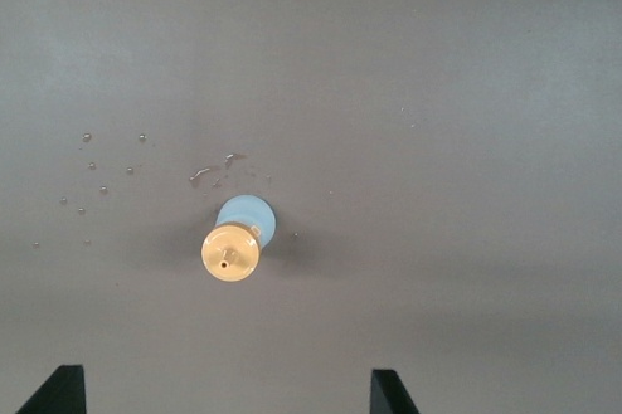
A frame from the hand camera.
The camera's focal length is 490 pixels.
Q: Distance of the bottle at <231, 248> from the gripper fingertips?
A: 27.3cm from the fingertips.
